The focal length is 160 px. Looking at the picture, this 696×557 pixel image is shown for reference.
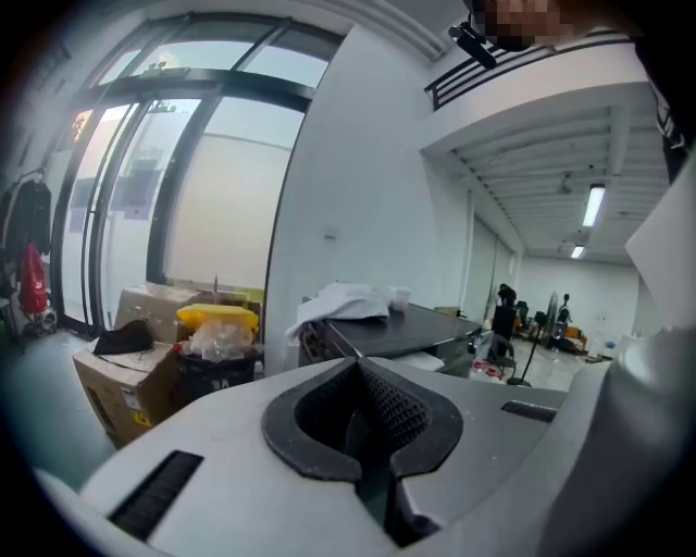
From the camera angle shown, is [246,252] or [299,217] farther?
[246,252]

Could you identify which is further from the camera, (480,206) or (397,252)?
(480,206)

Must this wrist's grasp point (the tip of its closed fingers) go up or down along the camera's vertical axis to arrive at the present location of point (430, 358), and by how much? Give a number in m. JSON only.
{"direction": "down", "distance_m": 0.117}

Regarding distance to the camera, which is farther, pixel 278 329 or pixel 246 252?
pixel 246 252

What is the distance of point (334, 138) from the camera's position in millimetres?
1023

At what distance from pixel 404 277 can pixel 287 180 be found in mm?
1222

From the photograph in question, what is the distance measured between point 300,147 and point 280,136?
470 mm

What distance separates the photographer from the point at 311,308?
45.8cm

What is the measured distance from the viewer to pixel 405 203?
4.532ft

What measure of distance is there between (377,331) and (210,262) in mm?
1337

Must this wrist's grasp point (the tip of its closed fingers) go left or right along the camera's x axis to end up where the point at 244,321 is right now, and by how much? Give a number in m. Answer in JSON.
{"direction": "left", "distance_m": 0.537}

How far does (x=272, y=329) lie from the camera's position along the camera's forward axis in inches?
39.45

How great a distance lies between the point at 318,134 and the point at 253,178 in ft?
1.988

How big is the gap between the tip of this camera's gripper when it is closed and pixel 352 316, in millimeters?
326

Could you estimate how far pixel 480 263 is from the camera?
2536mm

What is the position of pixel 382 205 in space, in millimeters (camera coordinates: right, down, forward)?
(247, -595, 1275)

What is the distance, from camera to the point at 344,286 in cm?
56.2

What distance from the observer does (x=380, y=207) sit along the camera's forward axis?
1.269 meters

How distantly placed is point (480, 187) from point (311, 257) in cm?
262.5

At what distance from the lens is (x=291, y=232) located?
1.002 m

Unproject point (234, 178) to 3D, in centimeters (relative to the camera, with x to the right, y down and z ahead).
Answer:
(-92.4, -77.6, 101.7)

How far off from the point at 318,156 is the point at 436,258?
1.486 meters

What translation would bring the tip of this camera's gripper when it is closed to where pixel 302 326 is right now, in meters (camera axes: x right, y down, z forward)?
(-0.140, 0.080, 0.313)

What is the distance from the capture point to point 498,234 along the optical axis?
2.852 metres

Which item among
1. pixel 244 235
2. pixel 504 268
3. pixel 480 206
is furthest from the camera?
pixel 504 268

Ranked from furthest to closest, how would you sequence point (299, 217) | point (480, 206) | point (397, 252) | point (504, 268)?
point (504, 268) > point (480, 206) > point (397, 252) > point (299, 217)

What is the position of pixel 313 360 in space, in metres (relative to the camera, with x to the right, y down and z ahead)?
(-0.117, 0.255, 0.466)
